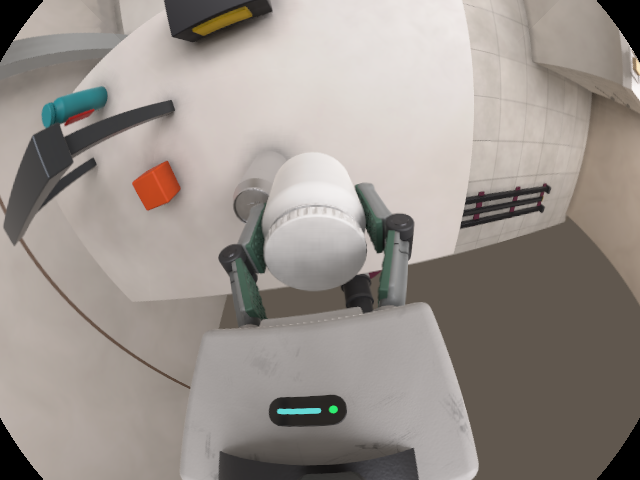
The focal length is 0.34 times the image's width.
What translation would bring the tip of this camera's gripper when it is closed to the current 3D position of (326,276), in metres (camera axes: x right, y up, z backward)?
(0.008, -0.040, 0.031)

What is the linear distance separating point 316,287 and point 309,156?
0.093m

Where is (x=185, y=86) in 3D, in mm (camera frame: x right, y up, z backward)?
(-197, 225, -225)

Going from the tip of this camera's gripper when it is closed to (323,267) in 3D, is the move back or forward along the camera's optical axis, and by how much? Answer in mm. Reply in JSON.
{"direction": "back", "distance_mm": 35}

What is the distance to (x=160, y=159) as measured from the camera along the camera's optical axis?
0.954 feet

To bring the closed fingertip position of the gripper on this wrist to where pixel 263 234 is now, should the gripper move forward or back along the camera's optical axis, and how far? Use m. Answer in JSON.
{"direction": "back", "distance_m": 0.021}

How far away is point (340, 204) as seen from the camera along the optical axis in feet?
0.384

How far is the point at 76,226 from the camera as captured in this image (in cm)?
34.5

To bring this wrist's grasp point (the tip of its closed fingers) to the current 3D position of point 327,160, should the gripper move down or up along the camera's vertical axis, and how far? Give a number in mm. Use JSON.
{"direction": "up", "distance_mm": 38}

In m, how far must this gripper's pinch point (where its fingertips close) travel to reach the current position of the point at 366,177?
0.217

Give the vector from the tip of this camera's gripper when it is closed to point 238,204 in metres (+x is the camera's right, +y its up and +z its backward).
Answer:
(-0.081, 0.018, -0.063)

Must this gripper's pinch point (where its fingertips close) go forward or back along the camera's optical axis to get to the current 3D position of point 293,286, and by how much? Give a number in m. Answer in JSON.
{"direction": "back", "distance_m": 0.026}

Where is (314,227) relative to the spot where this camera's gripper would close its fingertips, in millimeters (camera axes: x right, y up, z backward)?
(2, -13, 53)

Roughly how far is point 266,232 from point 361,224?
0.057 metres

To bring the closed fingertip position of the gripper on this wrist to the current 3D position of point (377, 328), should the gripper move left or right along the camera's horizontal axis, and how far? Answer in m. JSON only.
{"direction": "right", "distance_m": 0.020}

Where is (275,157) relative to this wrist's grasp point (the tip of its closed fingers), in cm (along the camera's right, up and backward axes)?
(-5.5, 9.2, -12.2)

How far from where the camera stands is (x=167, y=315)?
962mm

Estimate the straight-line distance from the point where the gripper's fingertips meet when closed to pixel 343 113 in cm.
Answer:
20.3

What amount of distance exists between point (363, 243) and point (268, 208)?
0.057m

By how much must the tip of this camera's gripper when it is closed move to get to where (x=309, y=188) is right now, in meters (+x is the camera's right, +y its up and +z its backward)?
(-0.001, 0.008, 0.041)
